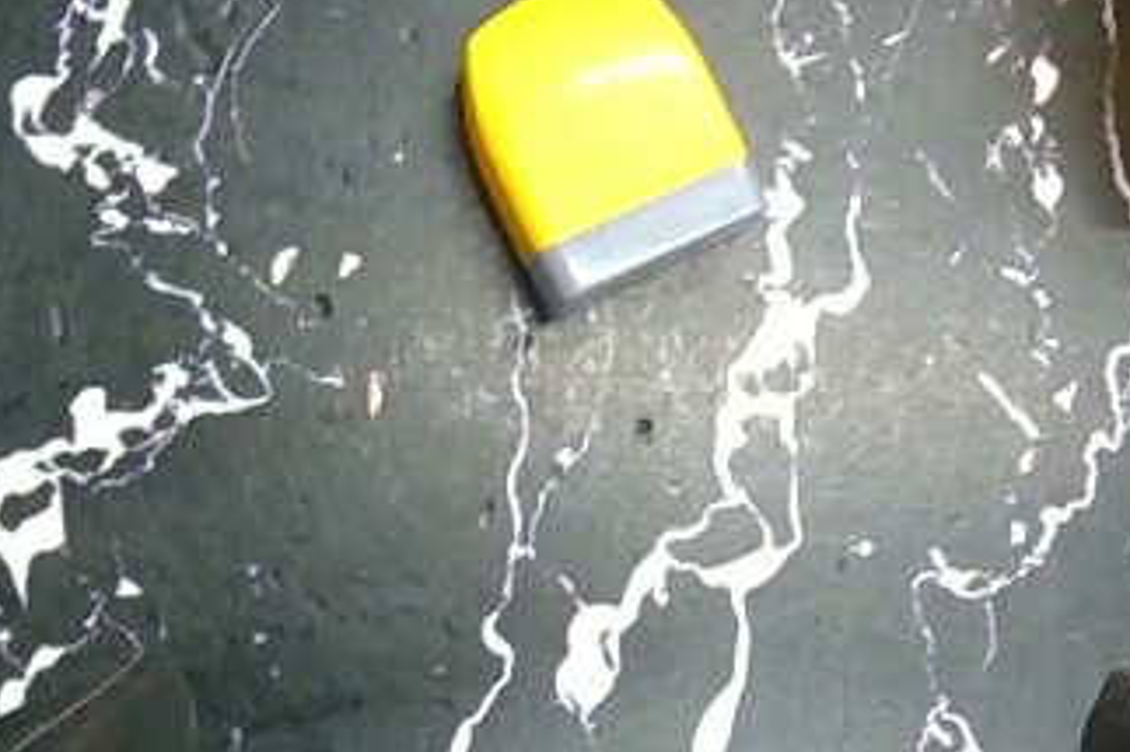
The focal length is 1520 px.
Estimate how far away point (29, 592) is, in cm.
26.9
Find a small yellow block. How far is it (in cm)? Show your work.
Location: (610, 138)
Edge pixels: (484, 185), (712, 71)
Apparent span = √((712 − 484)² + (185 − 71)²) = 255 px
Physical span ≈ 4.5 cm
Distance = focal length × physical span / apparent span = 1520 × 4.5 / 255 = 26.8 cm
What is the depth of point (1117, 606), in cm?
30.6
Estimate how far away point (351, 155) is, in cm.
28.0
